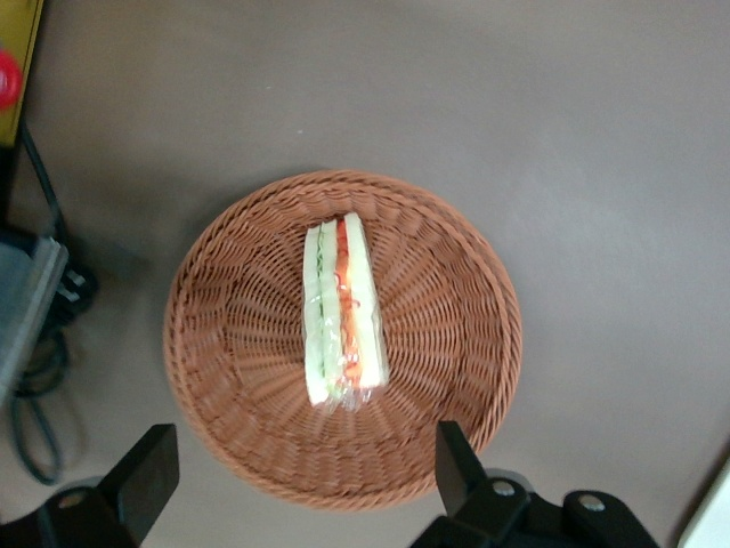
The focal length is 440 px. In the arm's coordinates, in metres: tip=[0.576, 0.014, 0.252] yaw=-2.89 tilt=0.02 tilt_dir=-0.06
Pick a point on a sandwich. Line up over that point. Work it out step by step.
Sandwich: at (345, 312)
Where the gripper would land: (353, 324)
Error right in the image ~ -0.007 m
Error up in the image ~ 0.007 m
Image right, in the arm's axes = (cos(yaw), sin(yaw)) = (cos(-2.89), sin(-2.89)) = (-0.969, -0.249)
Image up, in the arm's axes = (-sin(yaw), cos(yaw)) = (0.249, -0.969)
Move = error right * image right + error up * image up = -0.007 * (-0.969, -0.249) + 0.007 * (0.249, -0.969) = (0.009, -0.005) m
New position = tip + move = (0.576, 0.014) + (0.009, -0.005) = (0.585, 0.009) m
Distance to move = sqrt(0.009**2 + (-0.005)**2) = 0.010 m
Already lined up (within 0.02 m)? 0.010 < 0.02, so yes
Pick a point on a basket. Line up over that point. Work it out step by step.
Basket: at (229, 344)
Where the gripper would land: (353, 324)
Error right in the image ~ -0.119 m
Error up in the image ~ -0.045 m
Image right, in the arm's axes = (cos(yaw), sin(yaw)) = (cos(-2.89), sin(-2.89)) = (-0.969, -0.249)
Image up, in the arm's axes = (-sin(yaw), cos(yaw)) = (0.249, -0.969)
Move = error right * image right + error up * image up = -0.119 * (-0.969, -0.249) + (-0.045) * (0.249, -0.969) = (0.104, 0.073) m
New position = tip + move = (0.576, 0.014) + (0.104, 0.073) = (0.680, 0.087) m
Distance to move = sqrt(0.104**2 + 0.073**2) = 0.127 m
Already lined up (within 0.02 m)? 0.127 >= 0.02, so no
